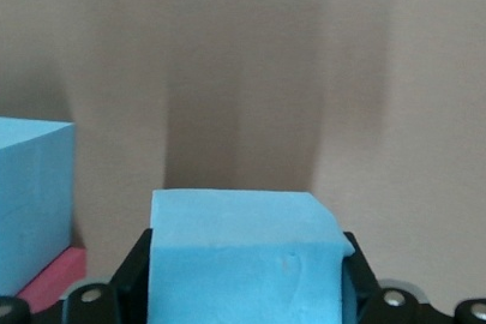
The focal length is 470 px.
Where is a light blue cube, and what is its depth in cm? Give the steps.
Pixel: (239, 281)
Edges: (149, 283), (357, 283)
Size in the image = 357 − 149 = 208 px
Real size ≈ 5.5 cm
Depth = focal length × real size ÷ size in the image = 470 × 5.5 ÷ 208 = 12.4 cm
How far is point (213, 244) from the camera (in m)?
0.12
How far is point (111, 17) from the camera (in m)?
0.21
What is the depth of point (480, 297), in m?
0.22
